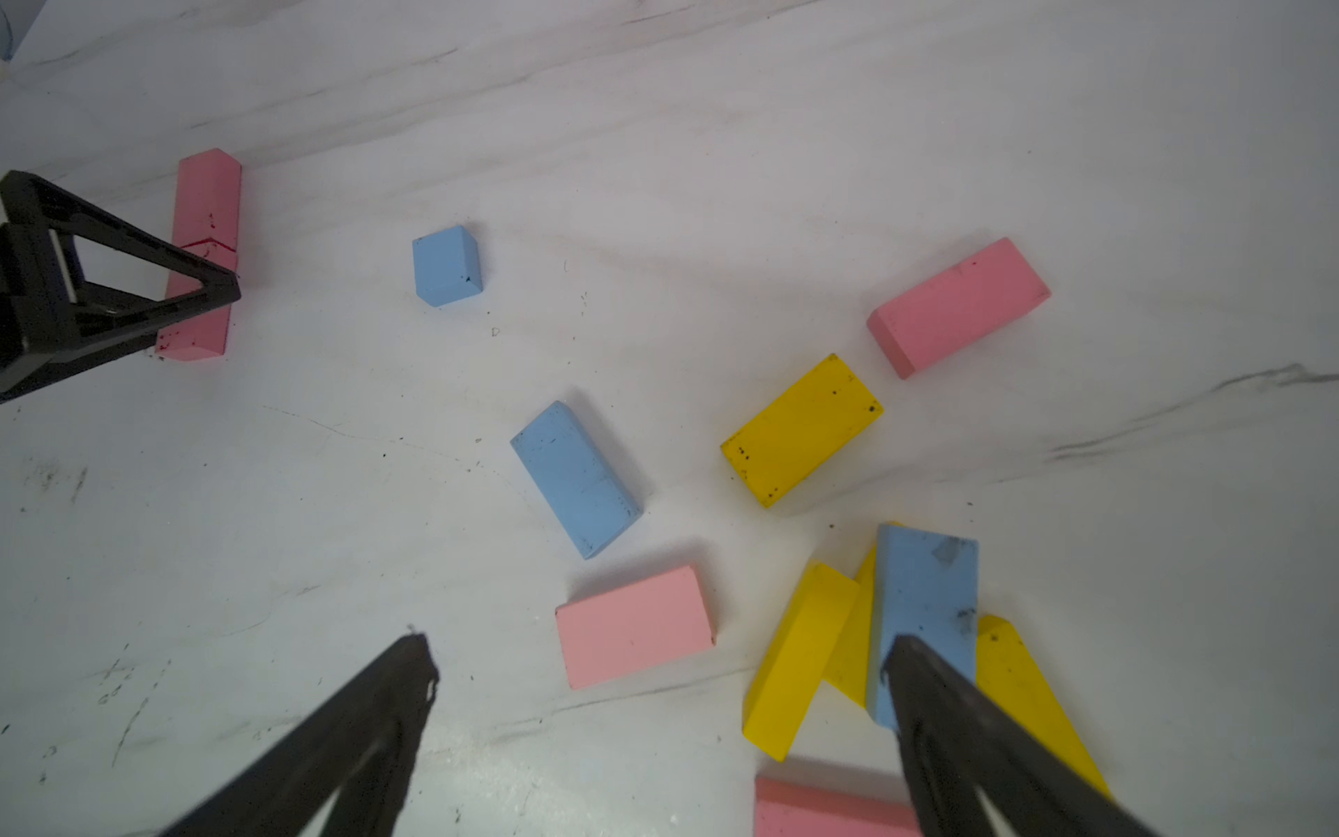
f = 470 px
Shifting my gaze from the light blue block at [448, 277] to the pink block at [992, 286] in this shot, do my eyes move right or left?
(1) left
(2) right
(2)

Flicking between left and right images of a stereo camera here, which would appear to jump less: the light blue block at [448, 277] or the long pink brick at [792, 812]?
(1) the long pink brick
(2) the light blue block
(2)

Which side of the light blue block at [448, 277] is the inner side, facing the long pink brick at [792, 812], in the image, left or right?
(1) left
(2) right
(2)

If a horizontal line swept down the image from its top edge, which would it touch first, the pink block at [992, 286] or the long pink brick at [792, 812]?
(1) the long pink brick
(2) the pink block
(2)

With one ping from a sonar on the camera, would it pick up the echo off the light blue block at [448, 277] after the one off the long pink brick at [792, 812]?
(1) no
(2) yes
(2)

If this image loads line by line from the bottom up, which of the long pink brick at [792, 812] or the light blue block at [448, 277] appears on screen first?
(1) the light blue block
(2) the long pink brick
(2)

